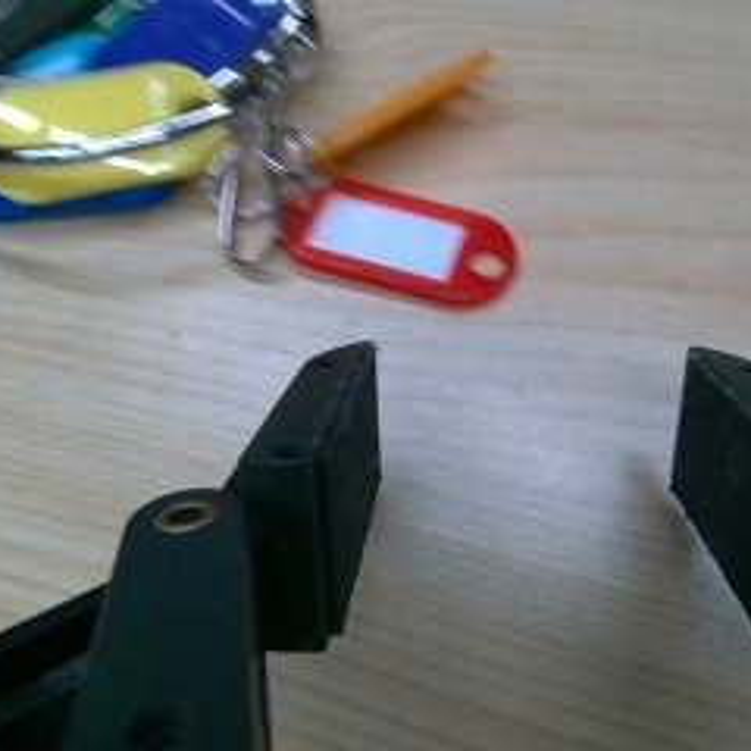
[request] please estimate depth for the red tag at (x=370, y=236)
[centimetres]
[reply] 13.4 cm
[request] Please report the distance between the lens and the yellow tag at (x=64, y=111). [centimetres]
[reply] 12.6 cm
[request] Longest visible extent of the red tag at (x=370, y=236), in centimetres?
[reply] 4.7 cm
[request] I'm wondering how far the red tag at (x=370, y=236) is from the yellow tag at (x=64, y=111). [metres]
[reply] 0.061 m
